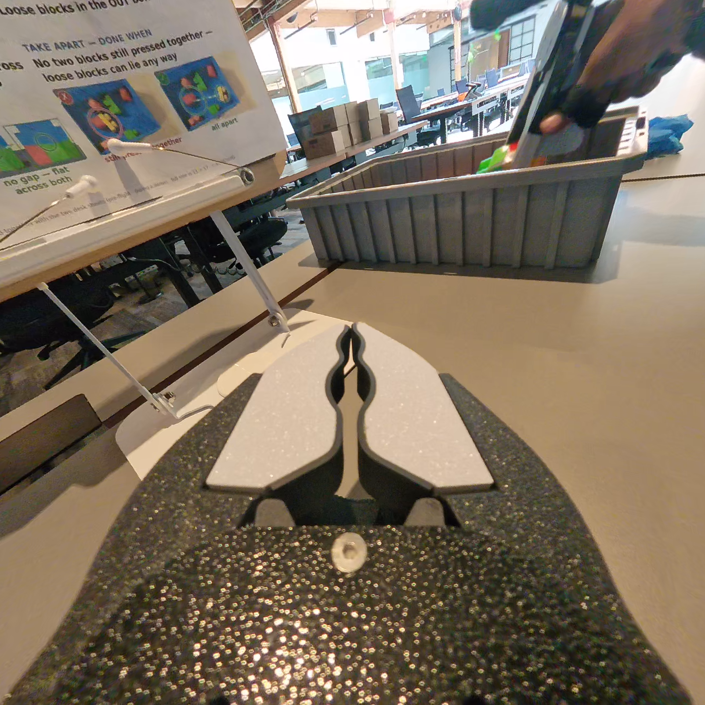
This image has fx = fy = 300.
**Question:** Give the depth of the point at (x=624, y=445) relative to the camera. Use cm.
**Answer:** 16.4 cm

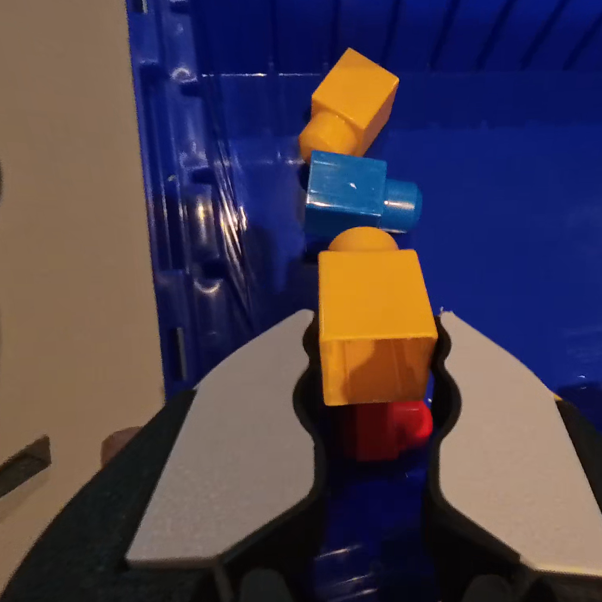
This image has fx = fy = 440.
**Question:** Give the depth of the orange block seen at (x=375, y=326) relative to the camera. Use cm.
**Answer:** 11.6 cm

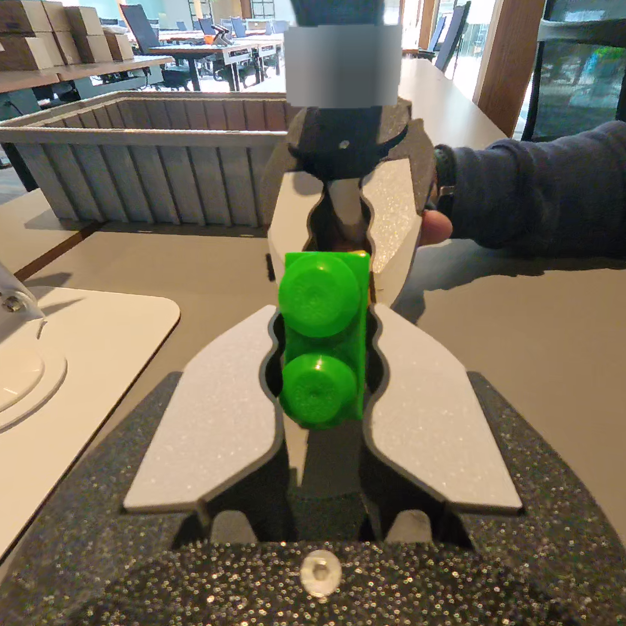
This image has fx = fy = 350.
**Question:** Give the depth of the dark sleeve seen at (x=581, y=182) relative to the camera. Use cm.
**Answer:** 29.6 cm

